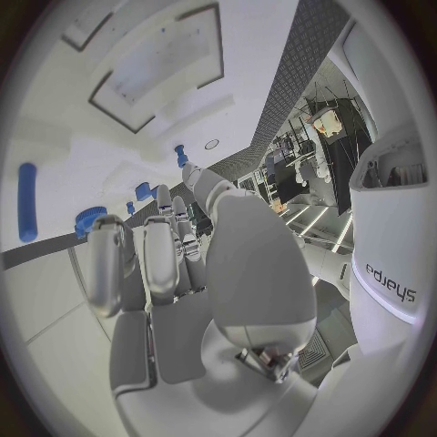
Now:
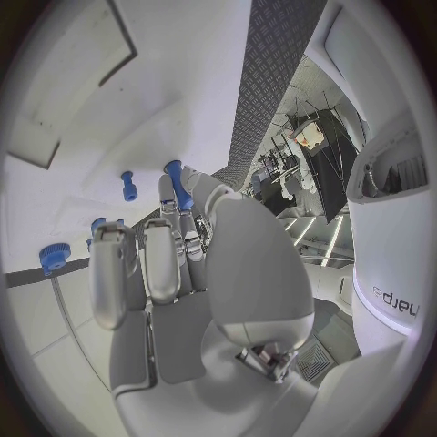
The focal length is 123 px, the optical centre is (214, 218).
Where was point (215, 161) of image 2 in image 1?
[241, 142]
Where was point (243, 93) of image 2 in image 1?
[271, 93]
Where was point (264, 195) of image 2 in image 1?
[277, 178]
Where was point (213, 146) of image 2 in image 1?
[242, 130]
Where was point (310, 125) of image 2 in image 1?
[329, 112]
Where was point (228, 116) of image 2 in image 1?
[257, 109]
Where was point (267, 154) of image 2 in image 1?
[283, 136]
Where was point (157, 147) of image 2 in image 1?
[205, 129]
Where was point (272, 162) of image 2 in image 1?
[288, 145]
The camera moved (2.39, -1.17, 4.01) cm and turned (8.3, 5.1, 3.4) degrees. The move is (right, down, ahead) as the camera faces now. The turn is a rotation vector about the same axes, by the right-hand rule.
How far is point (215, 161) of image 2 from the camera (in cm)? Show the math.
Match in image 1: (241, 142)
Lens distortion: too large to triangulate
Estimated depth ~ 19.3 cm
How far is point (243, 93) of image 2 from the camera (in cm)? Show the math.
Match in image 1: (271, 93)
Lens distortion: too large to triangulate
Estimated depth ~ 9.4 cm
